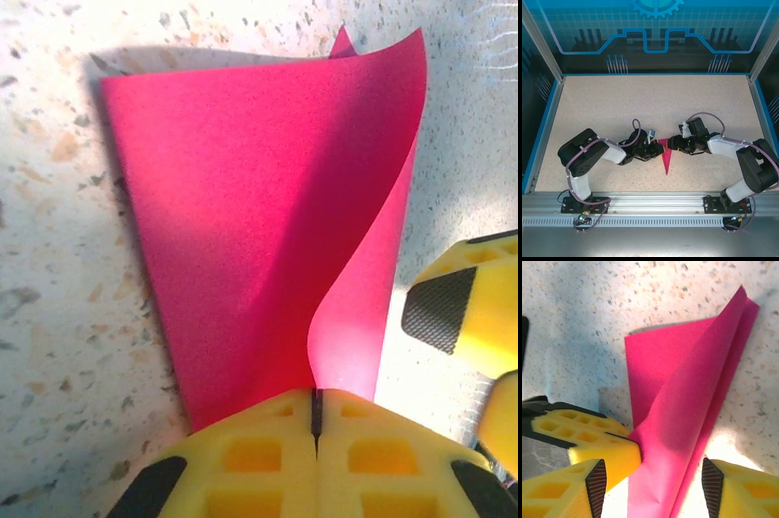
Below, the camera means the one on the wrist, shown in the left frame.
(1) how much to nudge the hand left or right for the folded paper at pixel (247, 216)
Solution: 1.5 cm left
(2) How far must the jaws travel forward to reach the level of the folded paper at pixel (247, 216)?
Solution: 1.2 cm
